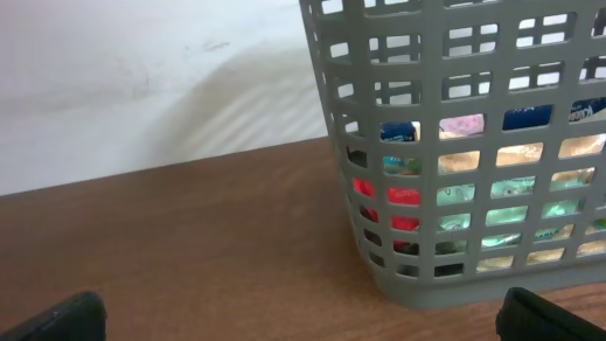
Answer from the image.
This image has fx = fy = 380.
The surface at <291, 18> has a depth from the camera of 549 millimeters.
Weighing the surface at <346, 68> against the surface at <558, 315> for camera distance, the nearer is the surface at <558, 315>.
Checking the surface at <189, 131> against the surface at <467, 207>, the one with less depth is the surface at <467, 207>.
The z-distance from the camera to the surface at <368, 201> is 257 millimeters.
